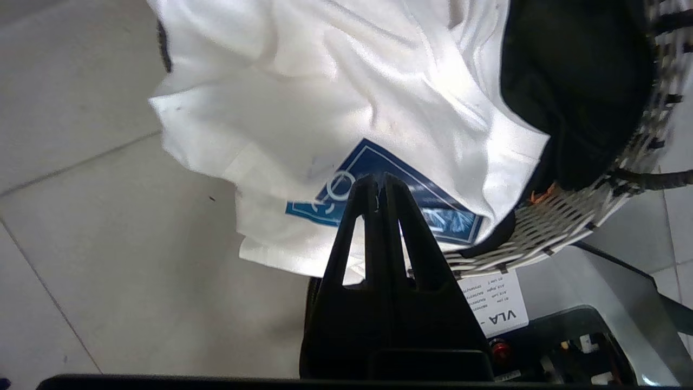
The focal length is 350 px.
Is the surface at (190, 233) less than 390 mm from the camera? No.
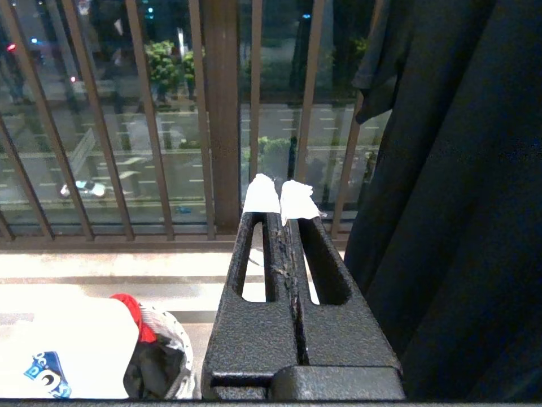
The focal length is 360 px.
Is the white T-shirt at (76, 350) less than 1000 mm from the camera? Yes.
